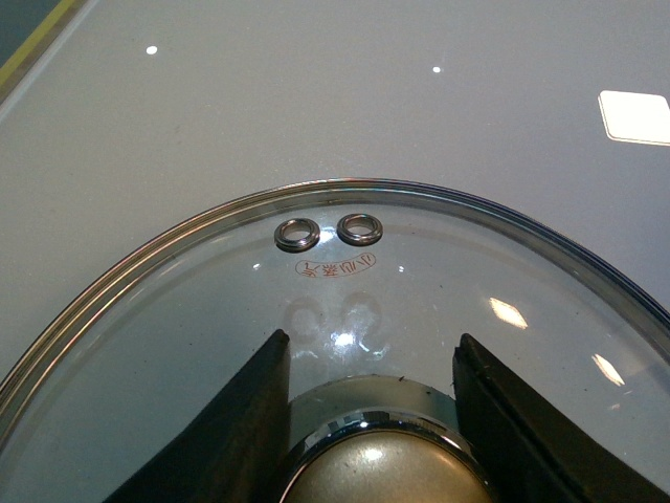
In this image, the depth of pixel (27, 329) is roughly 16 centimeters.
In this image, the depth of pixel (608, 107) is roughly 23 centimeters.
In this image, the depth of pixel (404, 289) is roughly 16 centimeters.
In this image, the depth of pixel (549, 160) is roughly 20 centimeters.
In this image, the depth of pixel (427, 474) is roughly 7 centimeters.
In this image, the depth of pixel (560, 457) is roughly 6 centimeters.
